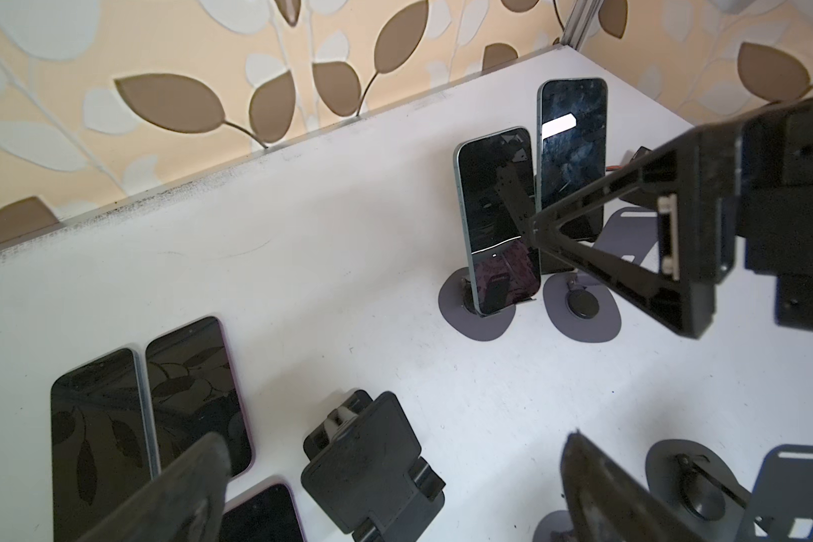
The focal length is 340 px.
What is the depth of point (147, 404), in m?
0.31
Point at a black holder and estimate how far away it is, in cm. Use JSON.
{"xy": [369, 478], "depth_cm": 21.2}
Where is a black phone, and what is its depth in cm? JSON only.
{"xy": [195, 401], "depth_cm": 30.7}
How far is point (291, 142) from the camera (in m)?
0.53
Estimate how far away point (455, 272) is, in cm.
39.7
